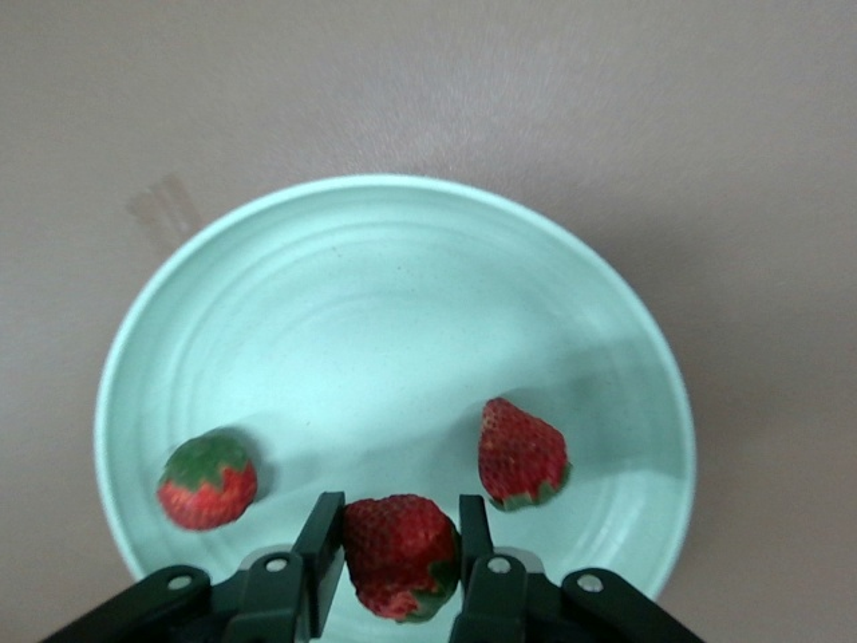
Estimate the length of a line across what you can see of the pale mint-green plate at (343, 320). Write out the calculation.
Physical span ≈ 18.2 cm
Opposite edges: (105, 371), (684, 391)
Span in pixels = sqrt((684 - 105)^2 + (391 - 371)^2) = 579 px
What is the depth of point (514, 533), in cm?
19.2
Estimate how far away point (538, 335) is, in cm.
17.7
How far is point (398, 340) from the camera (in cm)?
18.2
